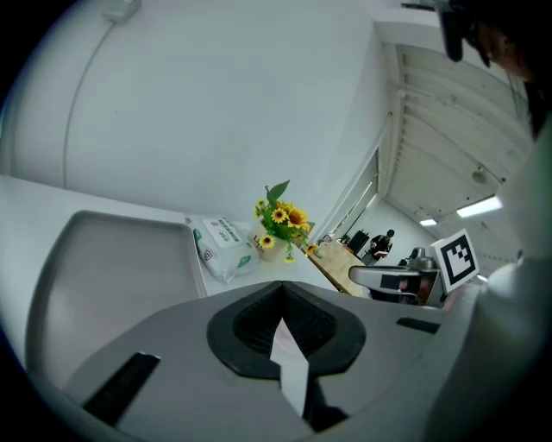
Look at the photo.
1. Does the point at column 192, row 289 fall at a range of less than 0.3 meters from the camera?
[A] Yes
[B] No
A
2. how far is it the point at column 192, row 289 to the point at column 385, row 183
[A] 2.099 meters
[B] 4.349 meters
B
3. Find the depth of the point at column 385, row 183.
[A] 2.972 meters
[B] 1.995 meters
A
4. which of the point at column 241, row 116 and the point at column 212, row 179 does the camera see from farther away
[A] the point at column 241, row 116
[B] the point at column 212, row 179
B
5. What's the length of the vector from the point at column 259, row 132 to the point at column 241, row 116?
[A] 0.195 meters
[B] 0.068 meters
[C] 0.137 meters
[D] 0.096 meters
D
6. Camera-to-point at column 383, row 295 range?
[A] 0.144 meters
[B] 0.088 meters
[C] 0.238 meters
A
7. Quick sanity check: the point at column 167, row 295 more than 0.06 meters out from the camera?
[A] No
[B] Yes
B
